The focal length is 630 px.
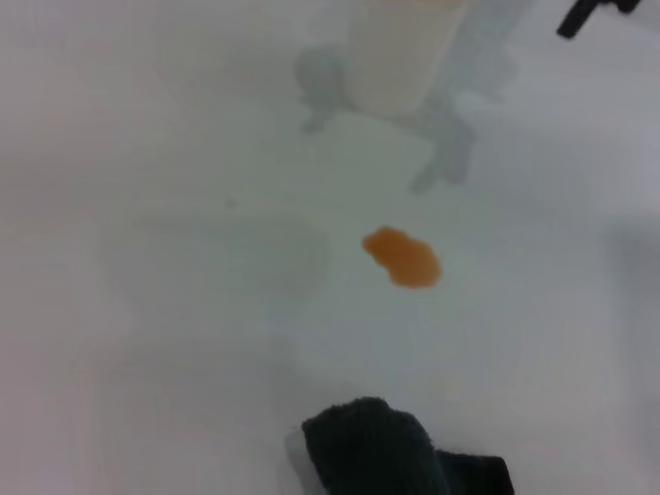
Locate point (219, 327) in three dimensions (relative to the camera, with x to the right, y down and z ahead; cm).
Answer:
(-4.5, 3.4, 27.4)

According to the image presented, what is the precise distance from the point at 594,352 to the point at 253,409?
16.6cm

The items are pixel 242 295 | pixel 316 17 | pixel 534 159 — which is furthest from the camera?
pixel 316 17

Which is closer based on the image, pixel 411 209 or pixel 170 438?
pixel 170 438

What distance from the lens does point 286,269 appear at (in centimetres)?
30.1

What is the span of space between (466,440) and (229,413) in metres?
0.098

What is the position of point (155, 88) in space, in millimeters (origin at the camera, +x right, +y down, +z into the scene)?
(-98, -94, 368)

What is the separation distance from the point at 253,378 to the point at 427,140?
19.4cm

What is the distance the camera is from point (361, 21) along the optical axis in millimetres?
343

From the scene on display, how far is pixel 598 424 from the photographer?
0.278 metres

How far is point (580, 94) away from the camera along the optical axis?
1.457 feet

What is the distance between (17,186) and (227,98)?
128 millimetres

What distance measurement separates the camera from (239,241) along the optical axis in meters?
0.307

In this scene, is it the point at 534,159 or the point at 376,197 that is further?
the point at 534,159

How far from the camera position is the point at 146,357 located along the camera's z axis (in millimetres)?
260

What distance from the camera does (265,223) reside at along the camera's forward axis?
0.317 meters

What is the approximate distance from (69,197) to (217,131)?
0.089m

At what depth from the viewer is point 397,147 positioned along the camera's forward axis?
37.3 cm

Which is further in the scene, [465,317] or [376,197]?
[376,197]

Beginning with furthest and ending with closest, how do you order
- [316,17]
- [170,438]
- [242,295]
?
[316,17]
[242,295]
[170,438]

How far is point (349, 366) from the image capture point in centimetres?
27.3

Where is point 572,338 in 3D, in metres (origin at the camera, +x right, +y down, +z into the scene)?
(0.120, 0.043, 0.305)

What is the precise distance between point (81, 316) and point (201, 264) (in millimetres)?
57
